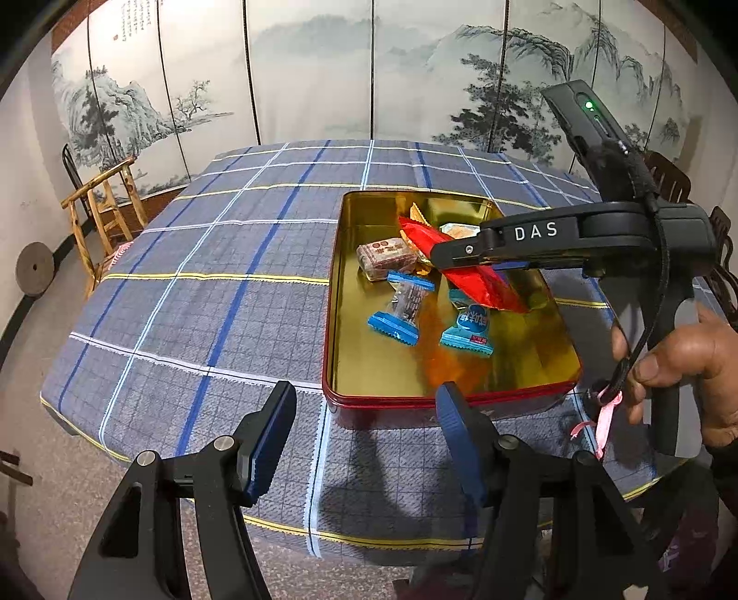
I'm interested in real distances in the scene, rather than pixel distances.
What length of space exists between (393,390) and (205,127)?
1421 mm

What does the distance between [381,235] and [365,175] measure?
0.190 metres

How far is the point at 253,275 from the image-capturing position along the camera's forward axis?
0.909 feet

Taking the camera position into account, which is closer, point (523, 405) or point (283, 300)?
point (523, 405)

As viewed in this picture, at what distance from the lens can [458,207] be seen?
0.304 m

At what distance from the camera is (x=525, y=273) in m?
0.233

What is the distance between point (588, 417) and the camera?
0.175m

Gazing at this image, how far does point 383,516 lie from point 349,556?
35 mm

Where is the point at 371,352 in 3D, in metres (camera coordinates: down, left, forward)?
(0.030, -0.004, 0.221)

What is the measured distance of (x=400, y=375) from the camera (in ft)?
0.684

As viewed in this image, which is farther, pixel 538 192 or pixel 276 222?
pixel 538 192

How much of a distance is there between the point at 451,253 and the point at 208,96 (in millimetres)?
1360

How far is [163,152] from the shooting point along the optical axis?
1.024 m

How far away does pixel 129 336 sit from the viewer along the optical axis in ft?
0.739

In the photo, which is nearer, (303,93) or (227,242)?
(227,242)

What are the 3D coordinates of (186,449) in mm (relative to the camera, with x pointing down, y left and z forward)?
(100, 134, 162)

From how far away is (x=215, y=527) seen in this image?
0.044 meters

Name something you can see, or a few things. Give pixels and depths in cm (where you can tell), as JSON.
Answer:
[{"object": "wooden chair", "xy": [98, 218]}, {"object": "brown printed block-shaped snack", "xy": [385, 259], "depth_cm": 25.6}, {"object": "blue-grey checked tablecloth", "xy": [208, 259], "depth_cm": 29.9}]
